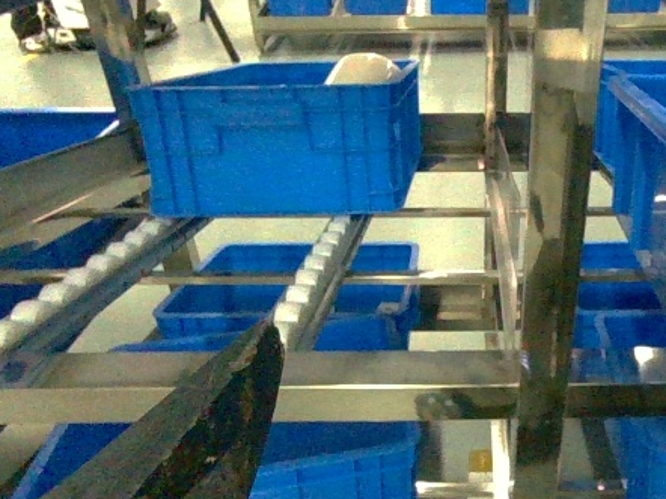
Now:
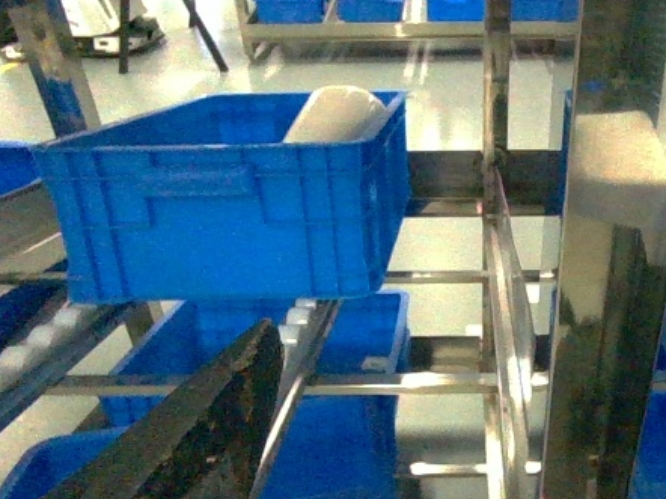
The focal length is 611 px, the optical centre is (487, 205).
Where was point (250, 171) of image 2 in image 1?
[301, 106]
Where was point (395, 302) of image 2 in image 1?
[407, 252]
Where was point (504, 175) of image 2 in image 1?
[503, 132]
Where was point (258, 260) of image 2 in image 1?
[305, 181]
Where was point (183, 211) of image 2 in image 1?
[245, 140]
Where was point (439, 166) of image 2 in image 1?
[446, 126]
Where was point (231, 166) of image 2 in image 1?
[285, 102]
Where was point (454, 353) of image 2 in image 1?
[459, 301]
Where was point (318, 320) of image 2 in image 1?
[352, 232]
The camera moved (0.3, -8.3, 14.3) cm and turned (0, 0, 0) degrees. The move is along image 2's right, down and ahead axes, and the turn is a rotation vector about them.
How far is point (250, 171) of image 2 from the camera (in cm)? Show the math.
Match in image 1: (301, 106)
Lens distortion: small
Without the rotation = (301, 106) rotated by (0, 0, 0) degrees = (301, 106)
Shift in y = 106 - 171 = -65 px
Pixels from centre = 106 - 205 = -99 px
Depth = (focal length * move down - pixels from centre * move ahead) / shift = (611 * (-8.3) - (-99) * 14.3) / (-65) = (-5071.3 - (-1415.7)) / (-65) = -3655.6 / (-65) = 56.2 cm
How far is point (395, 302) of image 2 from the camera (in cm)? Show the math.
Match in image 1: (407, 252)
Lens distortion: small
Without the rotation = (407, 252) rotated by (0, 0, 0) degrees = (407, 252)
Shift in y = 252 - 302 = -50 px
Pixels from centre = 252 - 205 = 47 px
Depth = (focal length * move down - pixels from centre * move ahead) / shift = (611 * (-8.3) - 47 * 14.3) / (-50) = (-5071.3 - 672.1) / (-50) = -5743.4 / (-50) = 114.9 cm
